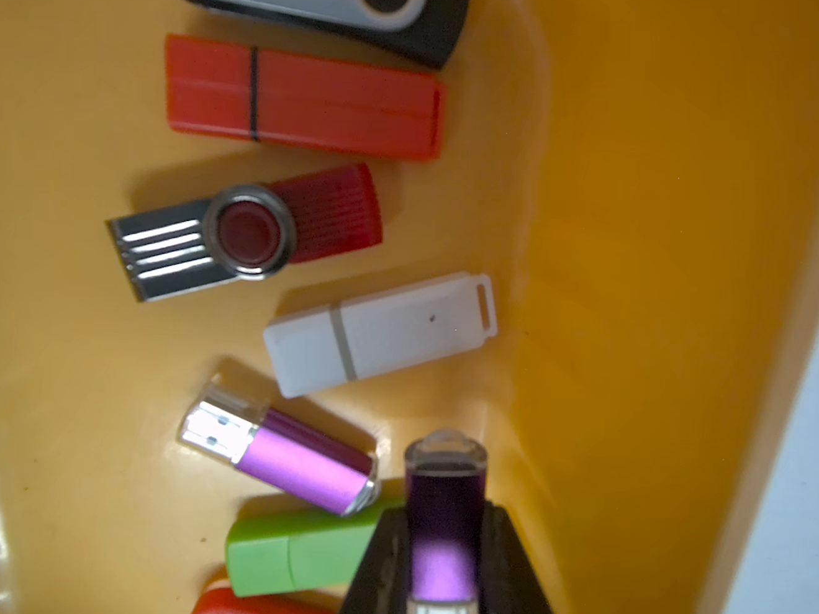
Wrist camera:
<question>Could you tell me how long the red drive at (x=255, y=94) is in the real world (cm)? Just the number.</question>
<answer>5.5</answer>
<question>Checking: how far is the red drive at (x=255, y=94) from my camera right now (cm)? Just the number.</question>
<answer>8.4</answer>
